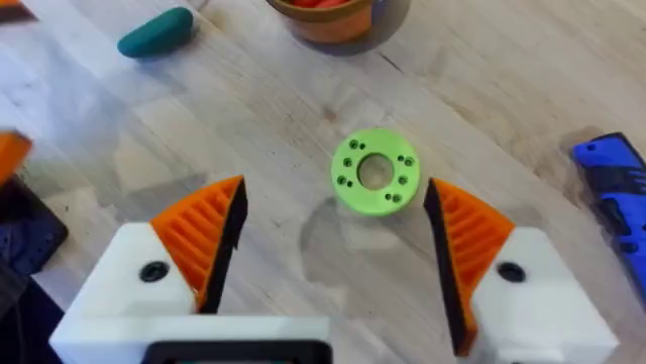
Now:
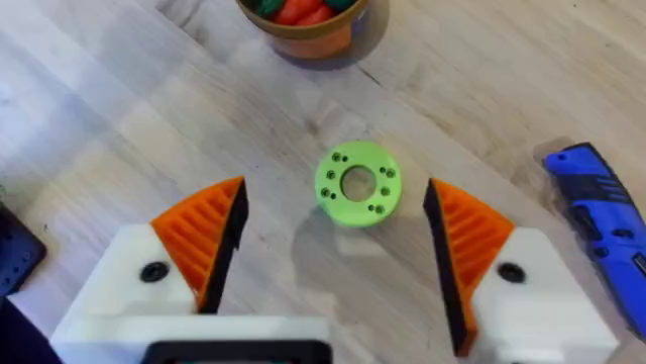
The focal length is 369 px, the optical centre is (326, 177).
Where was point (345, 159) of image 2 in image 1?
[363, 146]
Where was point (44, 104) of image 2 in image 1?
[66, 88]
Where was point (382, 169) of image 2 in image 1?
[400, 157]
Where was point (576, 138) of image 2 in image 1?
[607, 127]
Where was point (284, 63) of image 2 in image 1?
[301, 47]
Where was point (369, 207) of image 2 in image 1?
[386, 196]
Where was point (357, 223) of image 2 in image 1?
[373, 212]
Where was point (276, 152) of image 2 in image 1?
[292, 138]
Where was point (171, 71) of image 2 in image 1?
[188, 55]
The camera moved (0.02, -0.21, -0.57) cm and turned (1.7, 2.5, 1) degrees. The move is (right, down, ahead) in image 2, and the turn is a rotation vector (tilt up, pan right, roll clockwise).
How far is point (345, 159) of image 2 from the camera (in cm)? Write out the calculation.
Match in image 1: (363, 146)
Lens distortion: small
Corrected for the turn = (363, 146) rotated by (-1.7, -2.5, -1) degrees = (346, 157)
Shift in y = 157 - 159 = -2 px, too small to triangulate
Depth by eye ≈ 38.7 cm
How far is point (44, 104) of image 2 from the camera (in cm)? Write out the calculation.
Match in image 1: (66, 88)
Lens distortion: small
Corrected for the turn = (66, 88) rotated by (-1.7, -2.5, -1) degrees = (41, 102)
Shift in x = 41 - 44 = -3 px, too small to triangulate
Depth by eye ≈ 44.5 cm
